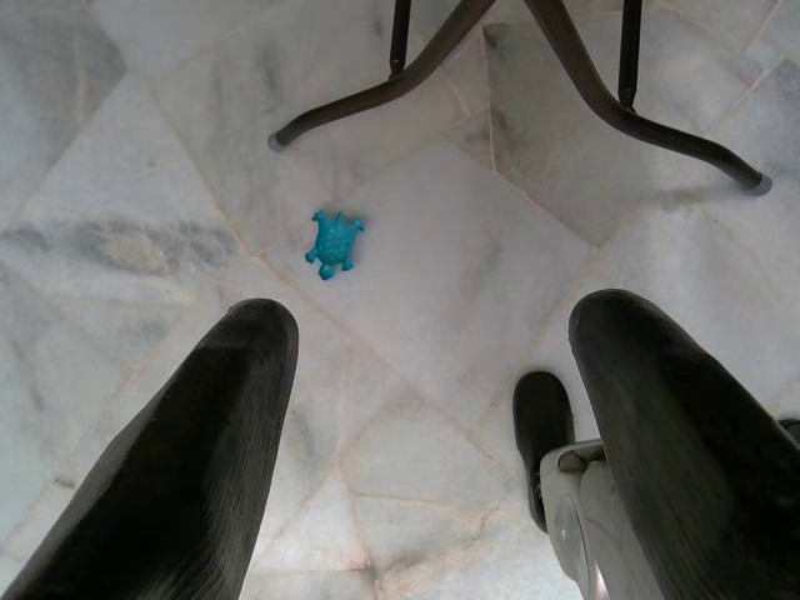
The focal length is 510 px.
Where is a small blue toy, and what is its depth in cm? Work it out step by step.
Position in the image: (338, 234)
Endpoints: (322, 277), (341, 214)
Apparent size = √((341 - 322)² + (277 - 214)²) = 66 px
Physical size ≈ 8.9 cm
Distance = focal length × physical size / apparent size = 510 × 8.9 / 66 = 68.8 cm
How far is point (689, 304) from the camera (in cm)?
63.5
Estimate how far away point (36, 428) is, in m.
0.734
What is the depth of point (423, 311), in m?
0.671
